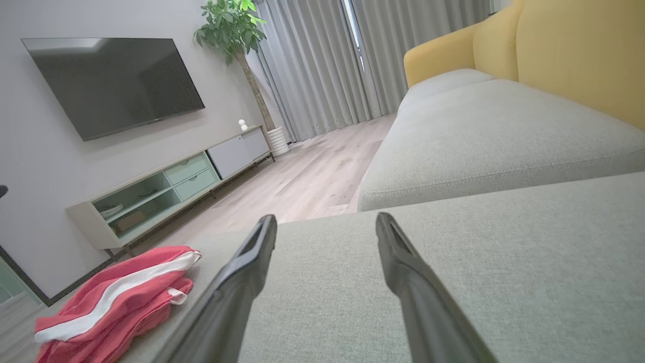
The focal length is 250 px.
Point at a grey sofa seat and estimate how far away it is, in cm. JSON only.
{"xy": [489, 136], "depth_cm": 54.6}
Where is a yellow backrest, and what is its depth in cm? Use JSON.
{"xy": [581, 36], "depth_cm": 60.5}
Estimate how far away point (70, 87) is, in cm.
166.7
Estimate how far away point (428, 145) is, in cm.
62.4
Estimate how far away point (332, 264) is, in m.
0.30
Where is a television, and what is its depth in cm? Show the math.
Location: (117, 78)
Edge pixels: (103, 38), (128, 128)
Size in pixels = sqrt((128 - 103)**2 + (128 - 38)**2) = 93 px
True size ~ 74.4 cm
Depth = focal length * true size / size in pixels = 250 * 74.4 / 93 = 200.0 cm
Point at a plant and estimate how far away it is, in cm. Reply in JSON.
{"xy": [229, 33], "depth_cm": 283.2}
